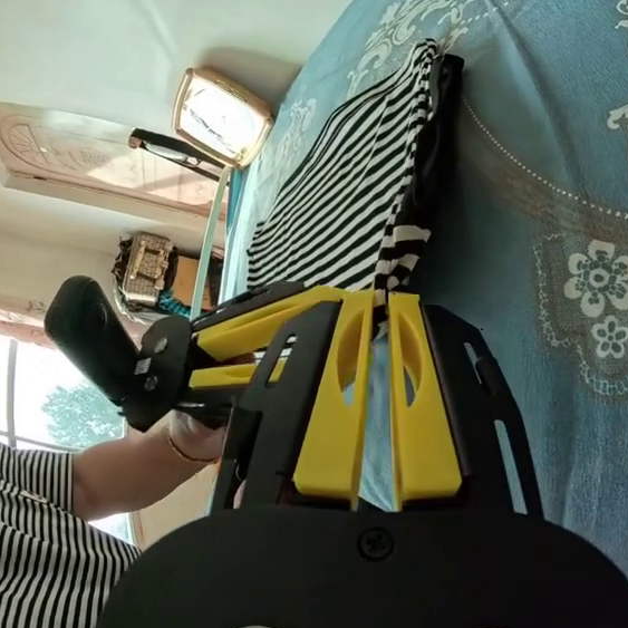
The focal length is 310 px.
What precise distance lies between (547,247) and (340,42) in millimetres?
816

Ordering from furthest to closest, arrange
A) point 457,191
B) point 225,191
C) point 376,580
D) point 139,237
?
point 139,237, point 225,191, point 457,191, point 376,580

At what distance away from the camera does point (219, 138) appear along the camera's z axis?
130.2 cm

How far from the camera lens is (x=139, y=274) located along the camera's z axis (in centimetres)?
258.8

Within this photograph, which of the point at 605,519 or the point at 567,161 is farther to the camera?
the point at 567,161

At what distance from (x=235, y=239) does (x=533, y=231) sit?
1227 mm

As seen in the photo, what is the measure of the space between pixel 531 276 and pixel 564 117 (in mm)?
123

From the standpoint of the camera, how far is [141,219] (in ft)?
8.013

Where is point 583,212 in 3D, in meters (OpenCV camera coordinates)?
(0.160, -0.062, 0.134)

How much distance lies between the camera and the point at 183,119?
3.992 ft

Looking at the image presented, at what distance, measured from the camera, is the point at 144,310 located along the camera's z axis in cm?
282.7

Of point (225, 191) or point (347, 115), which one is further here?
point (225, 191)

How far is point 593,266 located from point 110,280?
12.858ft

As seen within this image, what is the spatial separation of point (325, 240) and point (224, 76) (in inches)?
41.09

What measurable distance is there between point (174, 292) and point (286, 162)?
2.374m

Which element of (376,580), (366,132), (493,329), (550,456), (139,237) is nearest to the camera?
(376,580)

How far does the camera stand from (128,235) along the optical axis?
2758 mm

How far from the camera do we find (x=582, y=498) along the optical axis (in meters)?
0.108

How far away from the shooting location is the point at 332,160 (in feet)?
1.620

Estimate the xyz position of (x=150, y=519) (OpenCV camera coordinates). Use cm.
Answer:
(-207.0, 240.3, 307.8)

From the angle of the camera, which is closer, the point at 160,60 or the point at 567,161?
the point at 567,161

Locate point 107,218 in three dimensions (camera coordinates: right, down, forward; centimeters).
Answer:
(-186.4, -80.4, 242.2)

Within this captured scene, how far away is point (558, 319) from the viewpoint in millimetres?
145
